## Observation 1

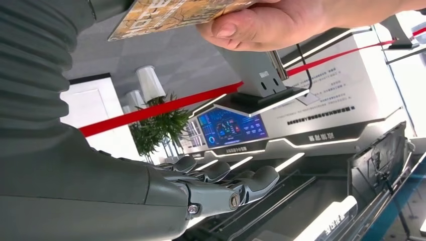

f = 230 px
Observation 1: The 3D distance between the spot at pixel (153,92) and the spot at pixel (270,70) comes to 191 cm.
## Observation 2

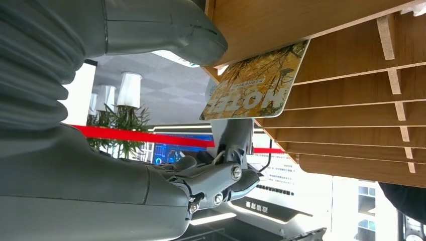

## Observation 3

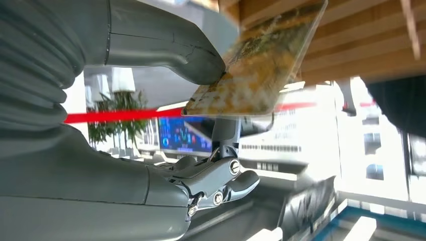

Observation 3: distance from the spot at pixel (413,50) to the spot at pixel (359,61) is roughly 4 cm
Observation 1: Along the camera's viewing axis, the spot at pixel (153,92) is 289 cm out.
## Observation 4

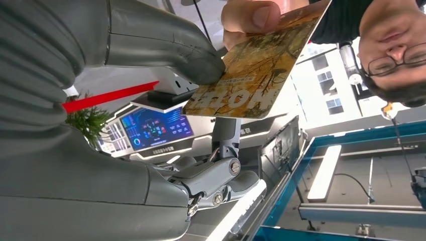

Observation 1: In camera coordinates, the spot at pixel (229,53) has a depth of 138 cm.
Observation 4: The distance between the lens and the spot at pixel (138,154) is 642 cm.
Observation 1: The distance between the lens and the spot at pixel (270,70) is 133 cm.
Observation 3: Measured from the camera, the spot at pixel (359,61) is 20 cm away.
